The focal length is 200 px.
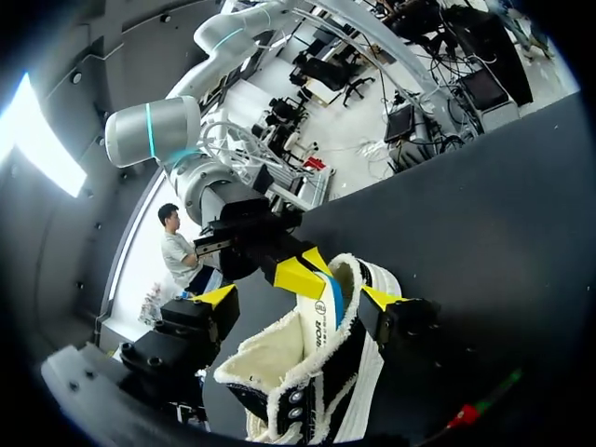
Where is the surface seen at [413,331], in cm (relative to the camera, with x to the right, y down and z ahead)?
(4.5, 4.5, 5.9)

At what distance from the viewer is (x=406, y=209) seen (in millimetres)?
187

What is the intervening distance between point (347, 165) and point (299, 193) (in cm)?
60.0

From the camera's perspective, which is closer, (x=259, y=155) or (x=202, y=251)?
(x=202, y=251)

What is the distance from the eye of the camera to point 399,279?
158mm

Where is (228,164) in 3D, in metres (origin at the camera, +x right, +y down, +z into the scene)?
(-0.509, -0.390, 1.310)

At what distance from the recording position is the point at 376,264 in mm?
191

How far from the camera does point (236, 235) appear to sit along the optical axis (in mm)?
180

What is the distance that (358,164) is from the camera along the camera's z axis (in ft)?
5.75

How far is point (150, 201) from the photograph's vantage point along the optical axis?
3366 mm

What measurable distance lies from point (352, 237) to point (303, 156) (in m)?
3.05

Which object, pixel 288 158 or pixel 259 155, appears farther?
pixel 288 158

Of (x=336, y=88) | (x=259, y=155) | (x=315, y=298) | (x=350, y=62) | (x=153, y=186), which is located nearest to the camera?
(x=315, y=298)

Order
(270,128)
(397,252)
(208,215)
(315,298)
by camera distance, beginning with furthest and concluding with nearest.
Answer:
(270,128)
(208,215)
(397,252)
(315,298)

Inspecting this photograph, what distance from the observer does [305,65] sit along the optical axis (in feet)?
7.13

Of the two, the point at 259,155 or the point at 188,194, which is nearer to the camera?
the point at 188,194

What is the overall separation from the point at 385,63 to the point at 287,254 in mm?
3543

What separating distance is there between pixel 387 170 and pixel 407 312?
1493mm

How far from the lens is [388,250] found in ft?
0.61

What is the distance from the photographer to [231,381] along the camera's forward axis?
0.09 m

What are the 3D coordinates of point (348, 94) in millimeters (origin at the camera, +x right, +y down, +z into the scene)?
(778, -1976, 2613)

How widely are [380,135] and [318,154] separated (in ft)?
4.02

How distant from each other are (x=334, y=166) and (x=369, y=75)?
197.3 cm
